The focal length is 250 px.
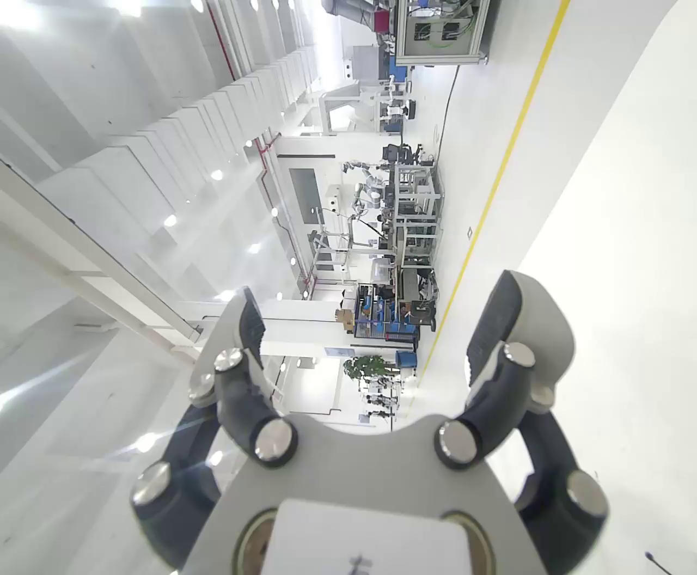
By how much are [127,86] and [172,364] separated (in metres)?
4.446

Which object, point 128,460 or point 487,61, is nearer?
point 487,61

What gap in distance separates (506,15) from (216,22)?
5.026 meters

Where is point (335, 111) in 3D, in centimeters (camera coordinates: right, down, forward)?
(-84.3, -387.9, 596.8)

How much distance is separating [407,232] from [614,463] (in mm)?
4152

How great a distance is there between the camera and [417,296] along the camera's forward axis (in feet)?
14.769

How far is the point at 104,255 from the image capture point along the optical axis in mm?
3136

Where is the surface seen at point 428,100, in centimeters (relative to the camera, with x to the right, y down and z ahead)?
(116.3, -332.2, 476.8)

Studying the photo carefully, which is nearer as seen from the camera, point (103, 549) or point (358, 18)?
point (358, 18)

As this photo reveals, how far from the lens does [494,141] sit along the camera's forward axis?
224.8 cm

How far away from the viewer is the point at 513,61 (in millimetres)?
1933

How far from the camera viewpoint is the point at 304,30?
5.449 meters

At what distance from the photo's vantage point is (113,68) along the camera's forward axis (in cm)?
321.5

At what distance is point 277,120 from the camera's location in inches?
216.93

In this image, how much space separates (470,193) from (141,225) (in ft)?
14.406

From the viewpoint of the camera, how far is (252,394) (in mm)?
72

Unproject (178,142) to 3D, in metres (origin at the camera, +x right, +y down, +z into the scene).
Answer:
(-2.853, -1.896, 3.635)

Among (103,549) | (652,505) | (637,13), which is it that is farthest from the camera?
(103,549)

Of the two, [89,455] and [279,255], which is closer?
[89,455]

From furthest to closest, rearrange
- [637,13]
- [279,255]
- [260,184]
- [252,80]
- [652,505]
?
[279,255]
[260,184]
[252,80]
[637,13]
[652,505]

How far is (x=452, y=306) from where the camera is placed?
3.394 m

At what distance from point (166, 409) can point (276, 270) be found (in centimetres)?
377.3

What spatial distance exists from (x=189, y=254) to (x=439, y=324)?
15.385ft
